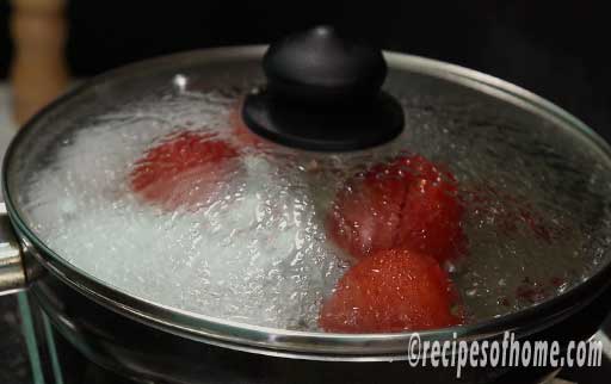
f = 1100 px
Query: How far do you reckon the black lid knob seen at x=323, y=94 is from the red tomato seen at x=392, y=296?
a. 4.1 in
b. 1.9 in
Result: a. 4.1 in
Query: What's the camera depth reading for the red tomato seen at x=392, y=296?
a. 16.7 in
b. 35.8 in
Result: a. 16.7 in
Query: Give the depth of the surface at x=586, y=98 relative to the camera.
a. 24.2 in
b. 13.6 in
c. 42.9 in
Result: a. 24.2 in
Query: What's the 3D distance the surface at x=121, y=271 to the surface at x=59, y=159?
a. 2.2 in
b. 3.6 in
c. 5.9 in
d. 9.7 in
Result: b. 3.6 in
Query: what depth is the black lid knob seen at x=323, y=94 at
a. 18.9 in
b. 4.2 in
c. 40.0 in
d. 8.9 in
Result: a. 18.9 in
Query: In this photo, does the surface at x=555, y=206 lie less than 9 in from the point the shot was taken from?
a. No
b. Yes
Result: a. No
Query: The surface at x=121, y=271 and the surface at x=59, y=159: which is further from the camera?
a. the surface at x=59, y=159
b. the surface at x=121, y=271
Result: a. the surface at x=59, y=159
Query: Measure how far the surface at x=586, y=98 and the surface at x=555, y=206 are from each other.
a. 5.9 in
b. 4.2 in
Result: a. 5.9 in
